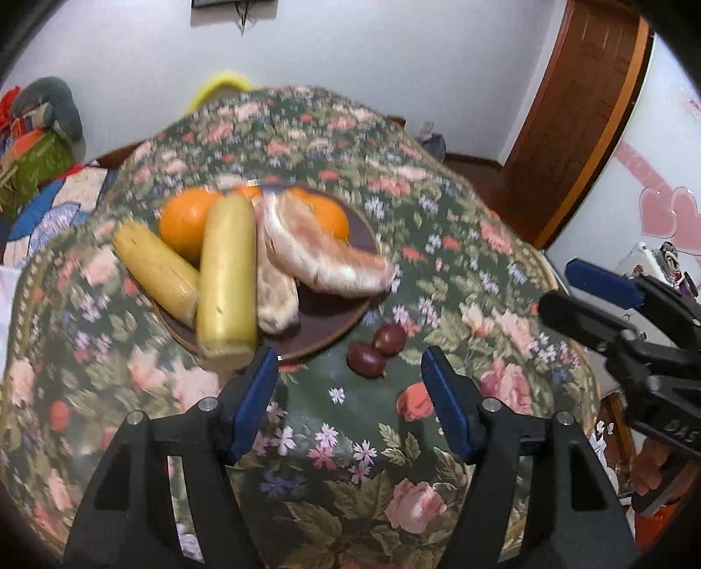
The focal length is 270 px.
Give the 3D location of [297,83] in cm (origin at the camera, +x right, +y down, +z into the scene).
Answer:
(-28.2, -103.5, 110.1)

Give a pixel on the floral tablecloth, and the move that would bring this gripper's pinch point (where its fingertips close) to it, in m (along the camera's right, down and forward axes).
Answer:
[460, 272], offset (0.105, -0.045, 0.113)

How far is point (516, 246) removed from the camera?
0.32 m

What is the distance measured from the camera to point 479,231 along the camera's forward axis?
313mm

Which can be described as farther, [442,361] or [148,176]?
[148,176]

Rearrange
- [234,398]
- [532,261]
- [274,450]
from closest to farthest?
[234,398]
[274,450]
[532,261]

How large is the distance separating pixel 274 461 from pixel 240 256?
12.0cm

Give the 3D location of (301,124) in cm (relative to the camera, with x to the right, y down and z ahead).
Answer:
(-10.0, -31.4, 46.5)

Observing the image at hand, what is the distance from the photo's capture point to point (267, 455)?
12.2cm

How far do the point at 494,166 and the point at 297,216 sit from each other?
242.7cm

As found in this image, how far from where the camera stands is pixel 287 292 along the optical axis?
0.526ft

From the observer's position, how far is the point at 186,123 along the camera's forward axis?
431mm

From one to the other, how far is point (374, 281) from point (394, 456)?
112 millimetres

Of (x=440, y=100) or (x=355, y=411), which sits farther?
(x=440, y=100)

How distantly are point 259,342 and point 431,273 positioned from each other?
0.502 feet

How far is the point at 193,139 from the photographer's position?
418 mm

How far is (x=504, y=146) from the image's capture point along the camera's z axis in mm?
1812

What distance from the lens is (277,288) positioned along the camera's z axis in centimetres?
16.3
